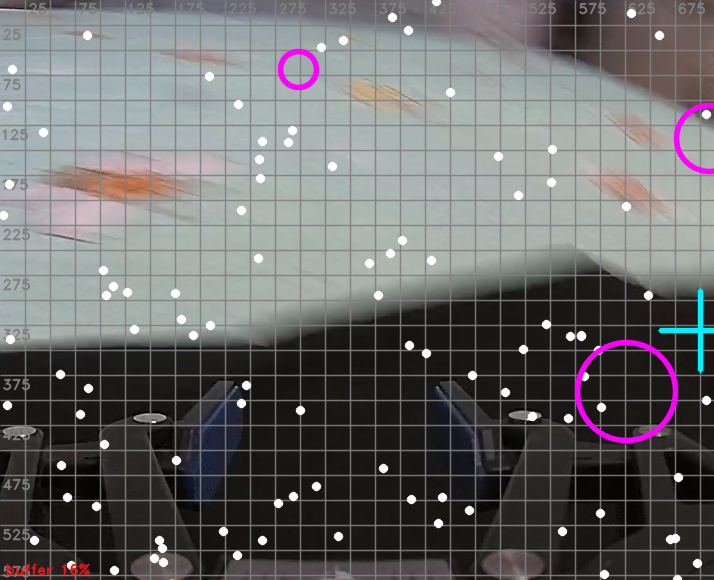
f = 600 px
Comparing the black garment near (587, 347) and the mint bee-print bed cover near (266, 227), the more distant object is the mint bee-print bed cover.
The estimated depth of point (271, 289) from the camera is 13.7 inches.
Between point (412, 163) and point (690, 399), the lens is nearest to point (690, 399).
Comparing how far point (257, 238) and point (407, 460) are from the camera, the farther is point (257, 238).
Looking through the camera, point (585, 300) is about 14.2 inches away.
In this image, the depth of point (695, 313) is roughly 14.4 inches.
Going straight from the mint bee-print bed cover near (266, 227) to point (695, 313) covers 12.1 inches.
